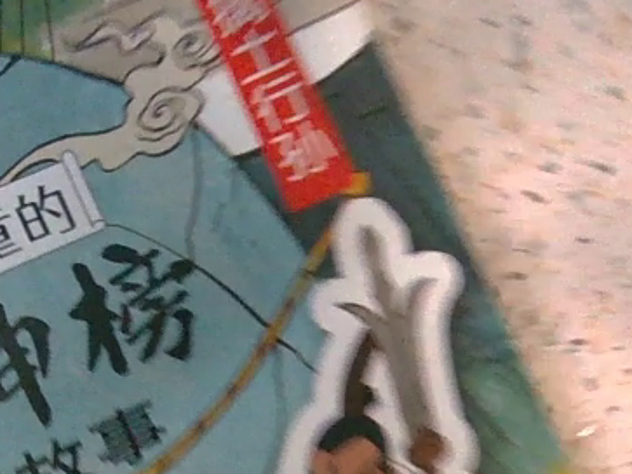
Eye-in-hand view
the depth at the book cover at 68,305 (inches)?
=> 4.9 in
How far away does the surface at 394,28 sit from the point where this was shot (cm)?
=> 13.0 cm
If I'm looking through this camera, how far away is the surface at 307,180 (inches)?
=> 4.9 in
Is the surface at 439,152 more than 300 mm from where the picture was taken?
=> no
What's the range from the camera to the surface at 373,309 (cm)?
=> 12.3 cm
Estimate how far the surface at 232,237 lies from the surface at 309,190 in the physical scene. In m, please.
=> 0.016 m
